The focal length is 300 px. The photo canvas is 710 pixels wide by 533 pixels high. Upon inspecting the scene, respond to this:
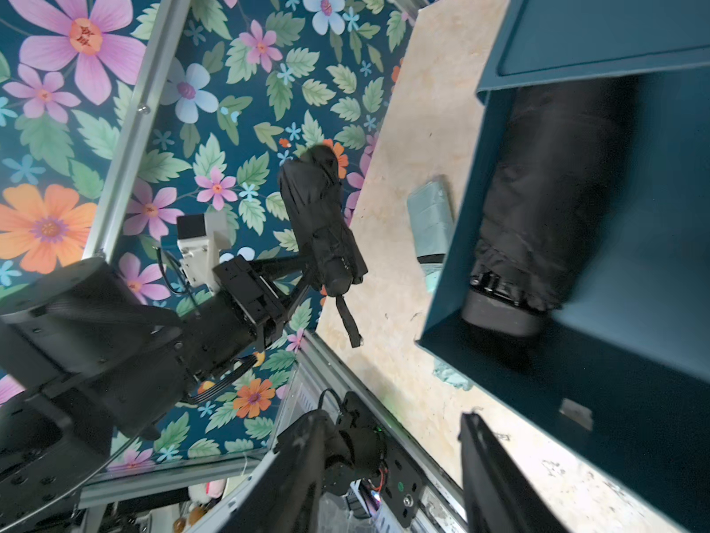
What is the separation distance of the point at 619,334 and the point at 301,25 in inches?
25.40

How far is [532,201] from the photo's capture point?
0.161m

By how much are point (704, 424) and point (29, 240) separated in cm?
70.3

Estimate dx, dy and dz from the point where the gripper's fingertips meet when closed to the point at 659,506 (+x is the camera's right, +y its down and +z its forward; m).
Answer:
(0.105, 0.035, 0.008)

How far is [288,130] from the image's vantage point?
0.591 metres

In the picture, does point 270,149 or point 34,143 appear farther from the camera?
point 270,149

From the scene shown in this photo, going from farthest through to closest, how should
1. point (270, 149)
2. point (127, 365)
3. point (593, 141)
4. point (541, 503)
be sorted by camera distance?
point (270, 149), point (127, 365), point (593, 141), point (541, 503)

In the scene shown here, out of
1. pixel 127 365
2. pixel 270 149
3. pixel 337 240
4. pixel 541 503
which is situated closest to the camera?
pixel 541 503

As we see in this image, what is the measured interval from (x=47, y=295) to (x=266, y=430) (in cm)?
65.4

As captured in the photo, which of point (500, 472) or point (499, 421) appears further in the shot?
point (499, 421)

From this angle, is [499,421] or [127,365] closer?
[127,365]

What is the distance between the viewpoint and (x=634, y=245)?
15.3 centimetres

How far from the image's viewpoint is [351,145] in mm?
664

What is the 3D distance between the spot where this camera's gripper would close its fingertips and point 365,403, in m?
0.443

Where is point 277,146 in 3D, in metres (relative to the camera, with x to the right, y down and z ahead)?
(-0.147, -0.219, 0.591)

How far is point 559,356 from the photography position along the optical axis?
17.5 cm

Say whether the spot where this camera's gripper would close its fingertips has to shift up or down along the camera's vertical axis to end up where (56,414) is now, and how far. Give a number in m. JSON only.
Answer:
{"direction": "down", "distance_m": 0.038}

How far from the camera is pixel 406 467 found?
411 mm

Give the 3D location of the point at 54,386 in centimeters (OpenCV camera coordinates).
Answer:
(-18.9, 7.0, 20.7)

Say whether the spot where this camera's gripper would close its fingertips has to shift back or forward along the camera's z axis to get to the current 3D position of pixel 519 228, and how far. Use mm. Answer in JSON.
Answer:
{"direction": "forward", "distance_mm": 70}

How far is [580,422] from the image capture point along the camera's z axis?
146 millimetres

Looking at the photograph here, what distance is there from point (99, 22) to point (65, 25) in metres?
0.036

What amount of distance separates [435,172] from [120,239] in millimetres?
523

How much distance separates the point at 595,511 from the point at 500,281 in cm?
23.9

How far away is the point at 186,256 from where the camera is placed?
0.982ft

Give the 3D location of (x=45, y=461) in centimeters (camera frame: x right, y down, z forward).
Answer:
(-19.2, 11.3, 20.5)

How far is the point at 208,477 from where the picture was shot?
0.659 m
